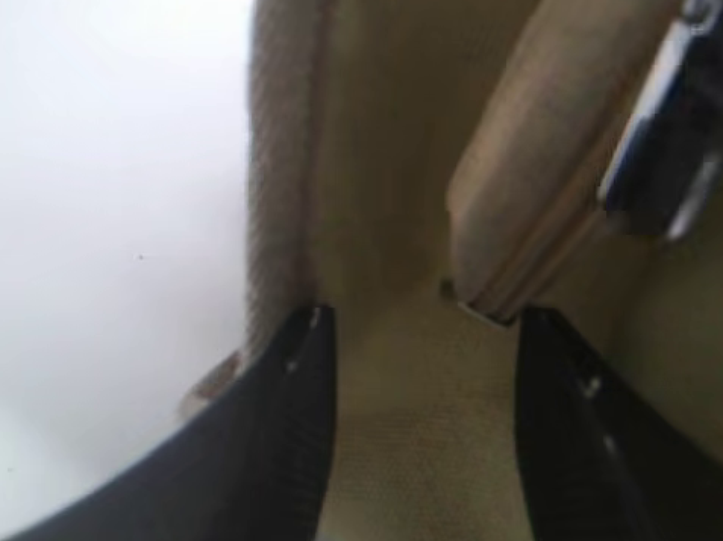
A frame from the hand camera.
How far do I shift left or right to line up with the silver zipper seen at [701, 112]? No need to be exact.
Right by 1 in

